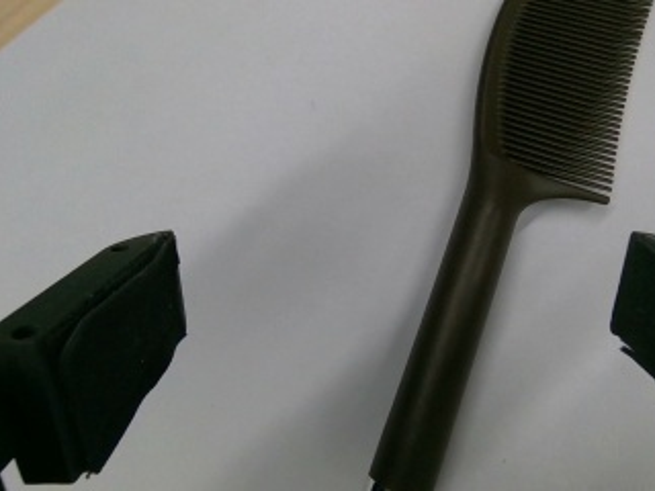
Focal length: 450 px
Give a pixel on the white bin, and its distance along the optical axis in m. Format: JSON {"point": null, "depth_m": null}
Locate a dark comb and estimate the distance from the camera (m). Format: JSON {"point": [504, 205], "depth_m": 0.14}
